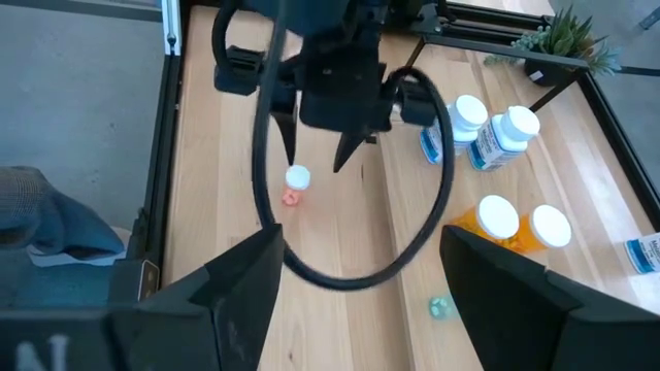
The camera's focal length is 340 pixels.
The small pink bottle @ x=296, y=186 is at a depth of 35 centimeters.
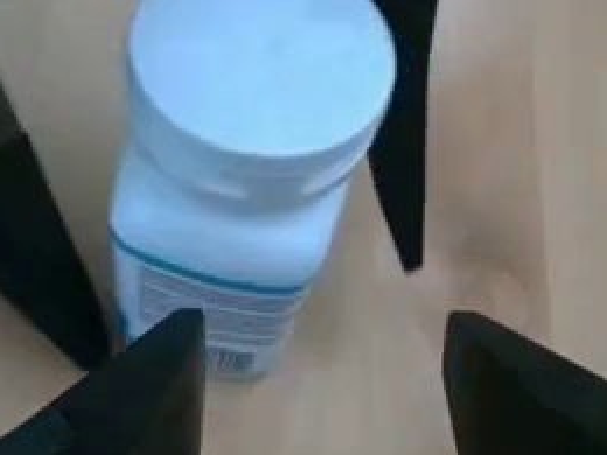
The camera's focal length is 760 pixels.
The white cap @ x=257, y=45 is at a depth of 11 centimeters.
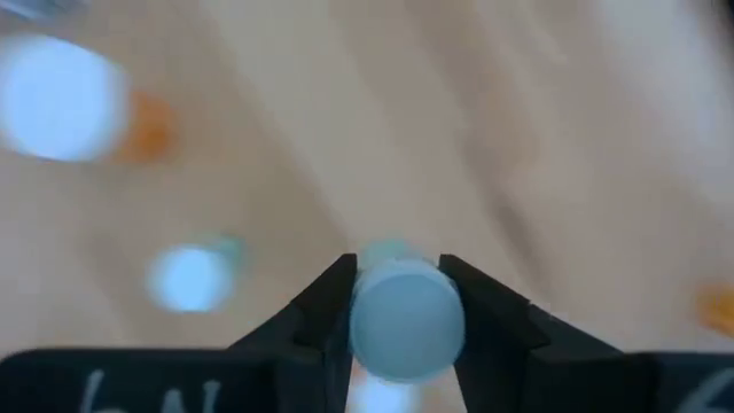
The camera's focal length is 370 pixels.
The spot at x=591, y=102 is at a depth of 29 centimeters.
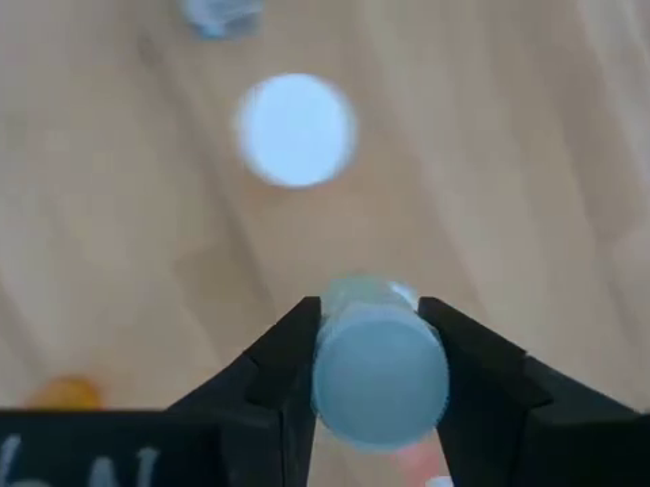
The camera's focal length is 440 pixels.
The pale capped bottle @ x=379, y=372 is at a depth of 8 centimeters.
